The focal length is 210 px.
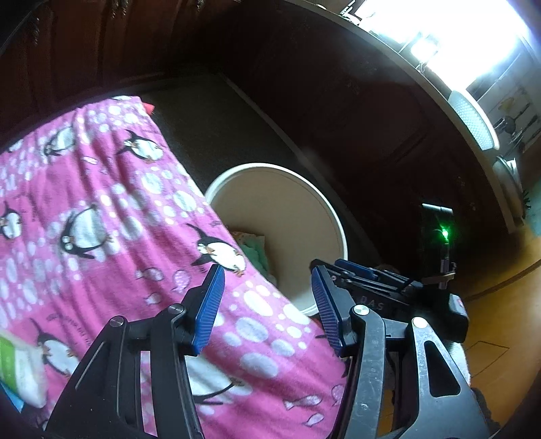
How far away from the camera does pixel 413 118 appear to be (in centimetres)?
61.0

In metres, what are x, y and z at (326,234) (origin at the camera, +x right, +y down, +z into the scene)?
(0.117, 0.026, 0.411)

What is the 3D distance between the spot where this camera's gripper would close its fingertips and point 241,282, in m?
0.041

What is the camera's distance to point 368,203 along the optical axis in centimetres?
95.0

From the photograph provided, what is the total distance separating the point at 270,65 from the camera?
0.940 m

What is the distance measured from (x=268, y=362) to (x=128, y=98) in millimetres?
354

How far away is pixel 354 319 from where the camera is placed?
71 millimetres

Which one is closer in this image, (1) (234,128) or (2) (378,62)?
(2) (378,62)

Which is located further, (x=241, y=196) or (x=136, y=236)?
(x=241, y=196)

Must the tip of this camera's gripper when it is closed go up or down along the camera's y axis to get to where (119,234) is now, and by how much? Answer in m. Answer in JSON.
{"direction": "up", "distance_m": 0.024}

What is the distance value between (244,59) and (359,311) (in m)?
1.431

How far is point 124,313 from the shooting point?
0.386 ft

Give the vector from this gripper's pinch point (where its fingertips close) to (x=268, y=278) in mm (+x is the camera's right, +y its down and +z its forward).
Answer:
(1, 101, 355)

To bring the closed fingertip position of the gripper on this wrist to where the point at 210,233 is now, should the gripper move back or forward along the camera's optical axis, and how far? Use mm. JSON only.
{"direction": "forward", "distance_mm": 52}

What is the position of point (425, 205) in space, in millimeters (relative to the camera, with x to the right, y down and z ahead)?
(130, -13, 136)

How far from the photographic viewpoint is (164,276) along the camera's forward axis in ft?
0.457

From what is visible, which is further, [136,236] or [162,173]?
[162,173]

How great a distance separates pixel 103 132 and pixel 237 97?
128.0 cm

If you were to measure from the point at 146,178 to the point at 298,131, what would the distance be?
1.030 m

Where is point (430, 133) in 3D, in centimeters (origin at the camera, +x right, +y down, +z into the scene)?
(64.1, -34.9, 58.2)

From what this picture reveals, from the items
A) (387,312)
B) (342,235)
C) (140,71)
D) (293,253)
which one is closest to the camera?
(387,312)

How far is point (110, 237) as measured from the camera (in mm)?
136

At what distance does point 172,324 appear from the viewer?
2.59 inches

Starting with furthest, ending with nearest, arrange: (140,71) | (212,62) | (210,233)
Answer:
(212,62) > (140,71) > (210,233)

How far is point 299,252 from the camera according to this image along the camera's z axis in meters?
0.483

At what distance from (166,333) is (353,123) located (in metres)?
0.992

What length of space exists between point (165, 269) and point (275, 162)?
38.91 inches
